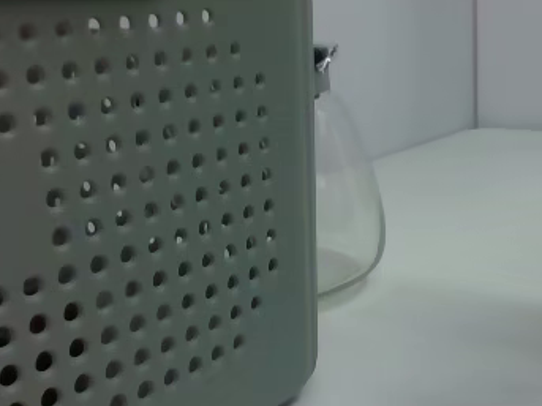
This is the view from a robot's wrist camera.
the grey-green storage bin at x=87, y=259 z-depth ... 10.2 inches
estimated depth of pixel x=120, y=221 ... 10.7 inches
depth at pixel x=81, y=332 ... 10.2 inches
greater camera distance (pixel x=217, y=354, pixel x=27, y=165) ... pixel x=217, y=354
